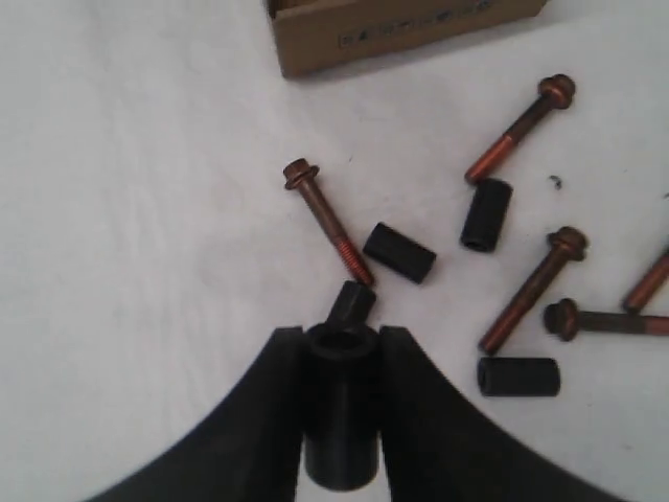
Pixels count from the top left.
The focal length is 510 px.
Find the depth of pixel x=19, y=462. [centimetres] The camera is 23.3 centimetres from pixel x=19, y=462.
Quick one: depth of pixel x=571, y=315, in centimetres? Close to 22.4 centimetres.
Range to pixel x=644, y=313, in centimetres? Approximately 23.1 centimetres.
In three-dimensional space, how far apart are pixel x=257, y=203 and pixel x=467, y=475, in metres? Approximately 0.199 metres.
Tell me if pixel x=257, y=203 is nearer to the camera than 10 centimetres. nope
